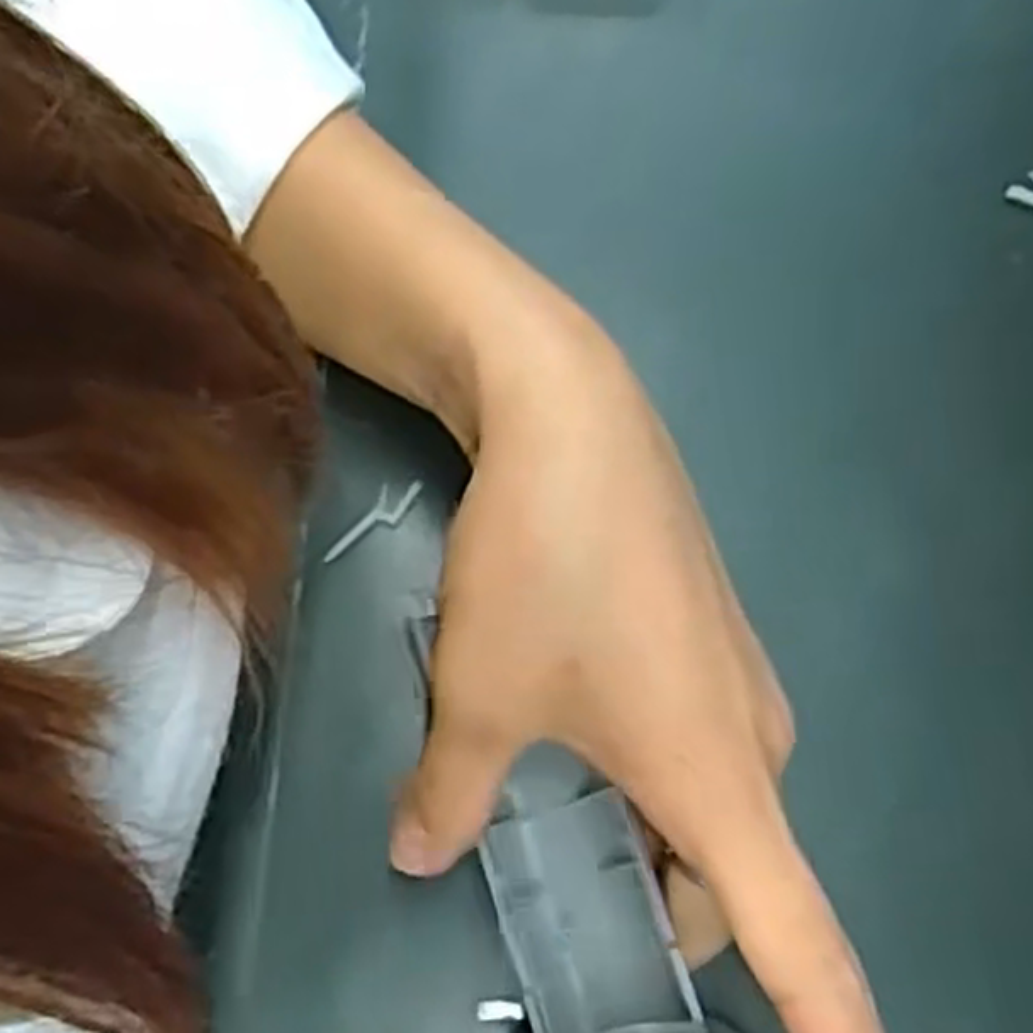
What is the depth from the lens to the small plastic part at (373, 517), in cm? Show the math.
Edges: (323, 562), (422, 481)
Actual size across the line of sight: about 3.1 cm
Apparent size = sqrt((422 - 323)^2 + (562 - 481)^2) = 128 px
Focal length: about 1280 px
Distance = focal length * actual size / apparent size = 1280 * 3.1 / 128 = 31.0 cm
